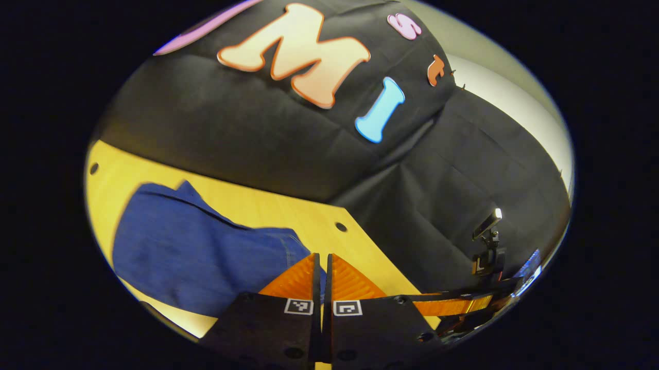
1. Please determine how far apart the surface at (284, 291) and the surface at (279, 296) are.
0.6 centimetres
2. Please determine how far apart the surface at (375, 121) and the surface at (384, 172) are.
35.6 centimetres
3. Please determine how far apart the surface at (374, 115) and the surface at (230, 128) are.
45.5 centimetres
4. Say which is more distant from the camera: the surface at (374, 115) or the surface at (230, 128).
the surface at (374, 115)
5. Say the depth of the surface at (345, 296).
7.3 centimetres
6. From the camera, how far is the surface at (284, 291)?
7.5 centimetres
